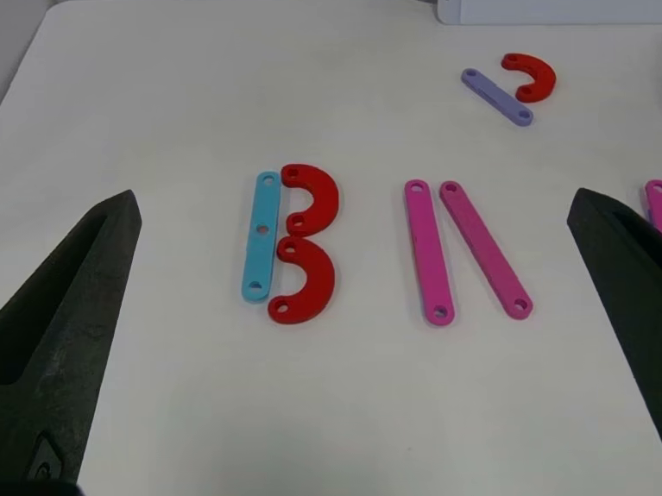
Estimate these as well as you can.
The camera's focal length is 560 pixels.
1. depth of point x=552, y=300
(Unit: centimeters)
38.8 cm
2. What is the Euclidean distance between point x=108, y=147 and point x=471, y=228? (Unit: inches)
12.4 in
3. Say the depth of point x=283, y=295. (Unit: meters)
0.392 m
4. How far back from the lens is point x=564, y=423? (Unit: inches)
13.5 in
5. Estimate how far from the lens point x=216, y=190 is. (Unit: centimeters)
44.7 cm
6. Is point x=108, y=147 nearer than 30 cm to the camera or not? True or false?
false
